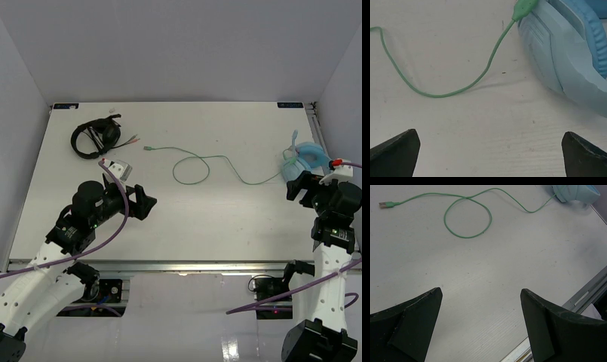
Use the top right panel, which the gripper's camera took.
How far does the hand need to go straight ahead to be even with the headphones seen at (557, 56)? Give it in cm.
11
If the gripper were to line up with the headphones seen at (557, 56), would it shift left or right?
right
